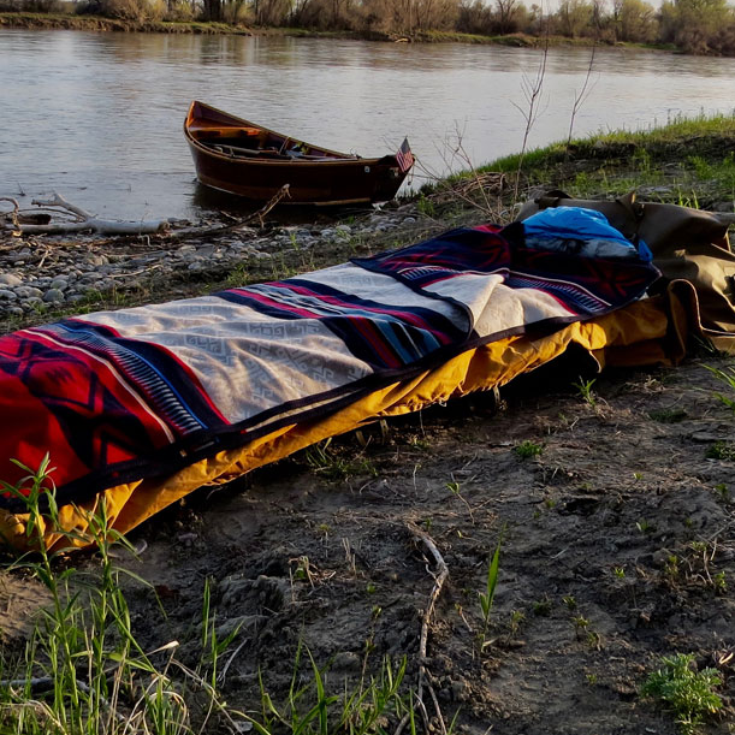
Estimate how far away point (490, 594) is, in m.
2.16
